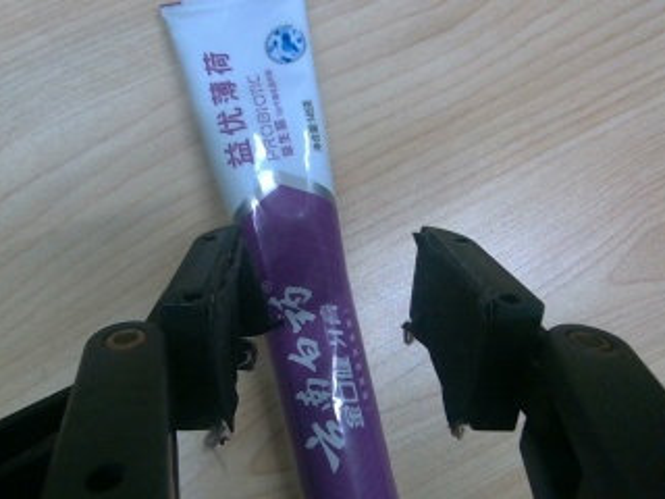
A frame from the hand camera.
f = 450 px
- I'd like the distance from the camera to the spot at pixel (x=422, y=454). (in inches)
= 6.5
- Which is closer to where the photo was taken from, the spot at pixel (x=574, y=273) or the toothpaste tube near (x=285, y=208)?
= toothpaste tube near (x=285, y=208)
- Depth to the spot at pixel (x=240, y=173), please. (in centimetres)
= 13.3
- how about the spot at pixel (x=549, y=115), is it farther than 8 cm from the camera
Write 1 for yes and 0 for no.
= 1
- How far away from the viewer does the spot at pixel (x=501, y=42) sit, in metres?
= 0.166
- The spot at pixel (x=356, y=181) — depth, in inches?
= 6.2
